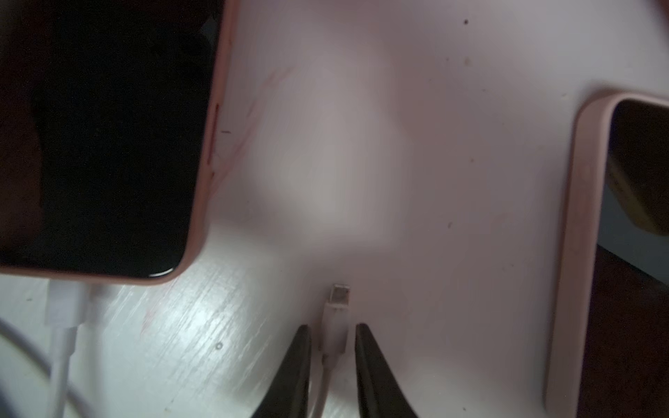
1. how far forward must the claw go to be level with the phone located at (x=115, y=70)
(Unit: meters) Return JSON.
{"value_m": 0.022}
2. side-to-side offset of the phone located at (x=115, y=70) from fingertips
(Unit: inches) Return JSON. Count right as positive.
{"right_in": -2.8}
